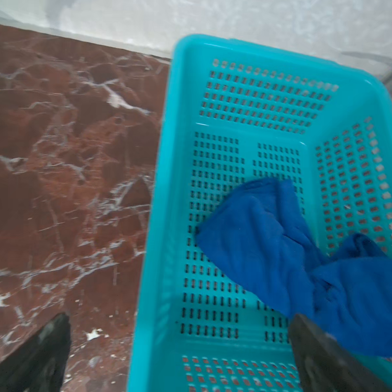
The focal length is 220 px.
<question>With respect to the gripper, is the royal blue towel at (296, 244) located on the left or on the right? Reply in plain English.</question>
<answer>Aligning the TCP with the royal blue towel at (296, 244) requires a shift to the right.</answer>
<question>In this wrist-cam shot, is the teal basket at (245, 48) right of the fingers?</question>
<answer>yep</answer>
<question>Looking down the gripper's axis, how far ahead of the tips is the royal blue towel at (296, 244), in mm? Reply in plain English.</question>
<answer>Along where the gripper points, the separation between its tips and the royal blue towel at (296, 244) is 152 mm.</answer>
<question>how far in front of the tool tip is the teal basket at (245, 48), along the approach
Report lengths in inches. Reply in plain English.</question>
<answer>Only counting the approach direction, the teal basket at (245, 48) is forward of the fingertip plane by 9.5 in.</answer>
